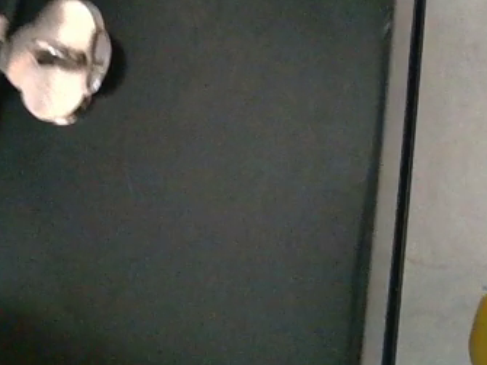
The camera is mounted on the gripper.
(1) How far do I shift left or right to line up with the small silvery latch? Answer in a sentence.
Solution: The left/right displacement of the small silvery latch relative to the tool tip is 23 millimeters to the left.
(2) How far ahead, along the approach direction, is the small silvery latch from the gripper fingers? Answer in a sentence.
Solution: The forward distance from the fingertips along the approach axis to the small silvery latch is 29 millimeters.
